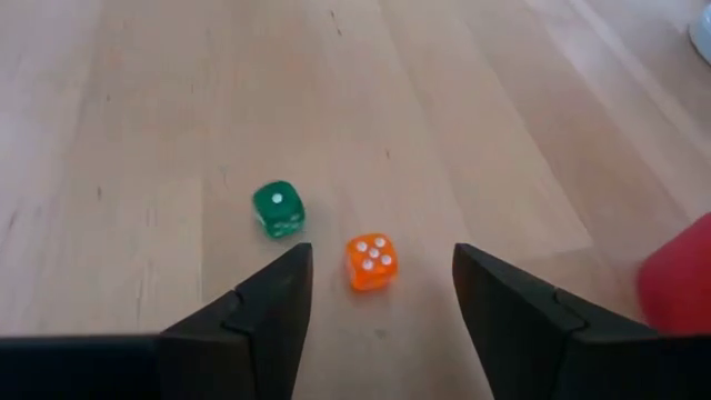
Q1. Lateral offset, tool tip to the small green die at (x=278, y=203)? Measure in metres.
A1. 0.035 left

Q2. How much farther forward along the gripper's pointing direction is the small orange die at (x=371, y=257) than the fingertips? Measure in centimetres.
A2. 0.7

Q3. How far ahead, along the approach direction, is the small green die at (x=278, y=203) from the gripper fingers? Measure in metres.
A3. 0.013

